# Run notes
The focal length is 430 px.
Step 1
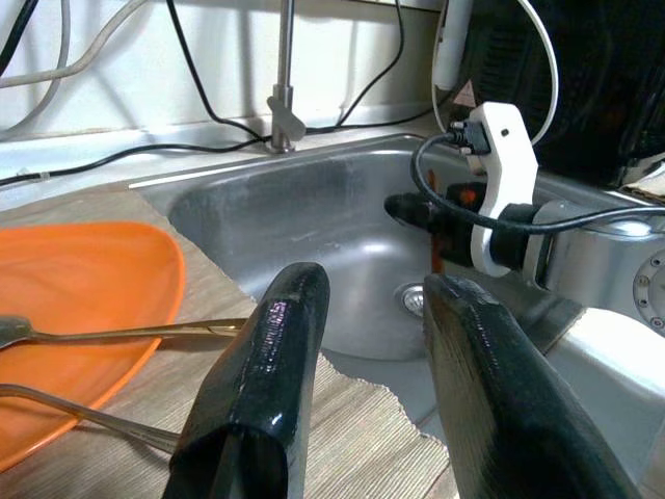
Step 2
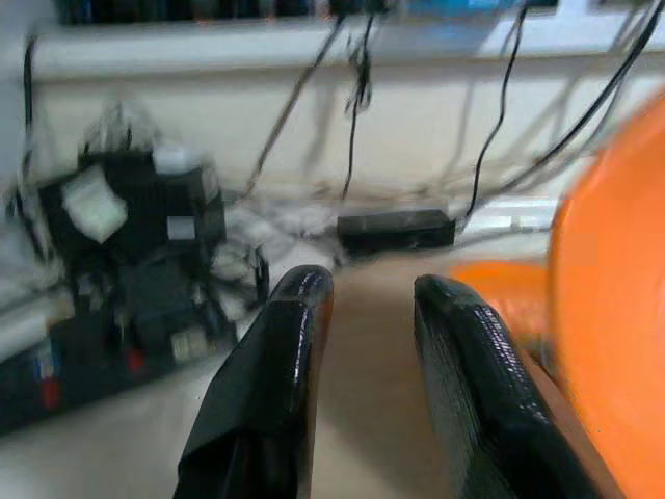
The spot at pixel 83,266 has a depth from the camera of 411 millimeters.
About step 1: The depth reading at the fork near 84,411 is 194 millimeters.
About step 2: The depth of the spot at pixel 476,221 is 522 millimeters.
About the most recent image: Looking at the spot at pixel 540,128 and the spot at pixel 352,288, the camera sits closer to the spot at pixel 352,288.
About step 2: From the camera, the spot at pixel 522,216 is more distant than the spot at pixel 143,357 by 224 millimeters.
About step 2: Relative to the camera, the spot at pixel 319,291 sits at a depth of 85 millimeters.
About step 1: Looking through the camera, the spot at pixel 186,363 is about 234 millimeters away.
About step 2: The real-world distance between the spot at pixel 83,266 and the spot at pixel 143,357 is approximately 169 millimeters.
